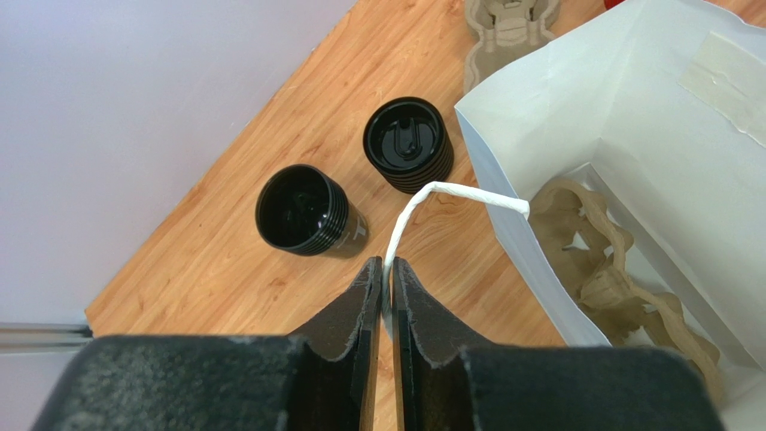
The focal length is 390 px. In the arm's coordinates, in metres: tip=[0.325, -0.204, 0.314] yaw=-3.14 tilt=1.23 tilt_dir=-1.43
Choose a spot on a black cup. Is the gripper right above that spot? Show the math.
Black cup: pixel (408, 145)
Spot straight below the gripper: (488, 324)
Offset right in the image ≈ -0.065 m
Offset up in the image ≈ 0.187 m
Image right, in the arm's axes = (cos(yaw), sin(yaw)) = (cos(-3.14), sin(-3.14)) = (-1.000, -0.002)
Image up, in the arm's axes = (-sin(yaw), cos(yaw)) = (0.002, -1.000)
Move = offset right × image right + offset up × image up = -0.065 × (-1.000, -0.002) + 0.187 × (0.002, -1.000) = (0.065, -0.187) m
Target = tip + move = (0.325, -0.204) + (0.065, -0.187) = (0.390, -0.391) m
Distance to move = √(0.065² + (-0.187)²) = 0.198 m
Lined up (within 0.02 m)? 0.198 ≥ 0.02, so no
